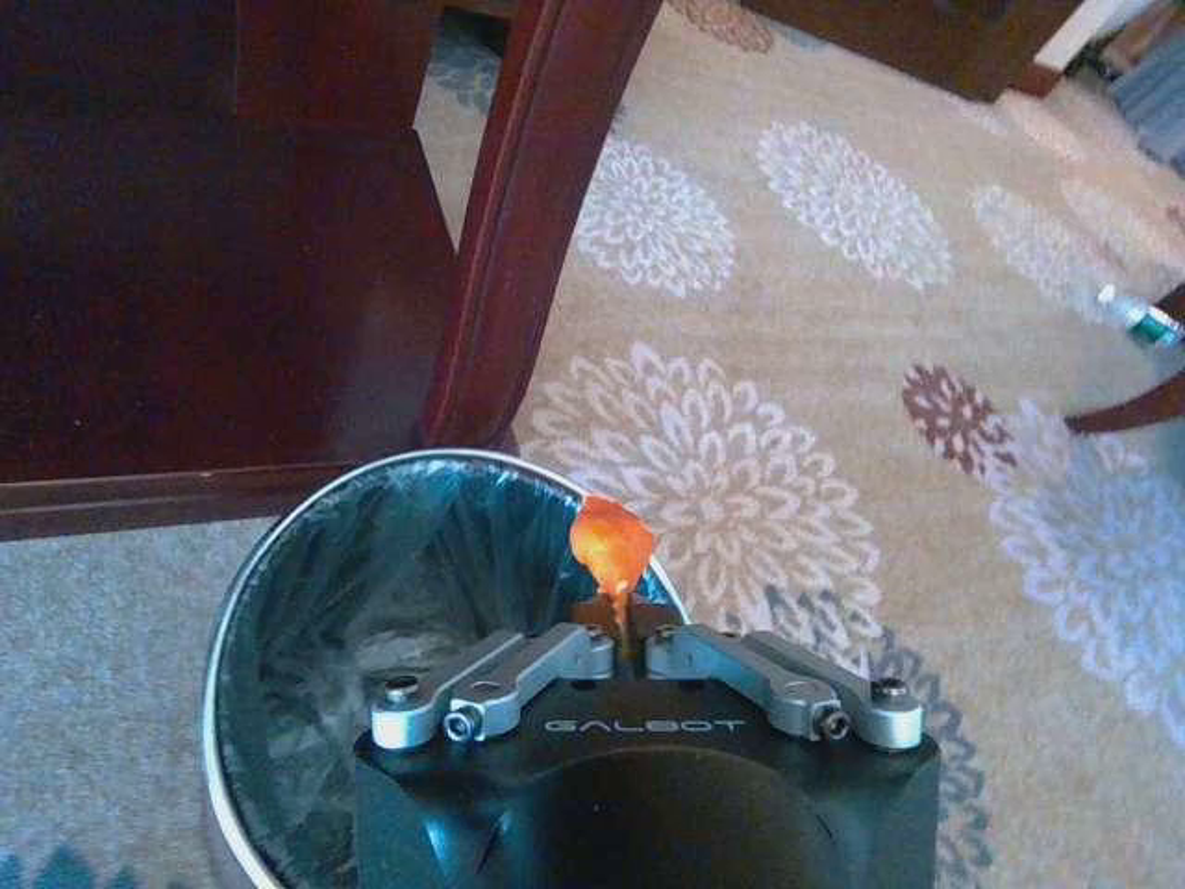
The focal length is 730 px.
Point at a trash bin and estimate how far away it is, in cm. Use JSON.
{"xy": [426, 550], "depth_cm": 44.9}
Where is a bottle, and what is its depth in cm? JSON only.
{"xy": [1141, 319], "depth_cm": 148.1}
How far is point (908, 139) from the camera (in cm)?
157.3
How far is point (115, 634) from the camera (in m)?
0.505
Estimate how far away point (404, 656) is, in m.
0.561
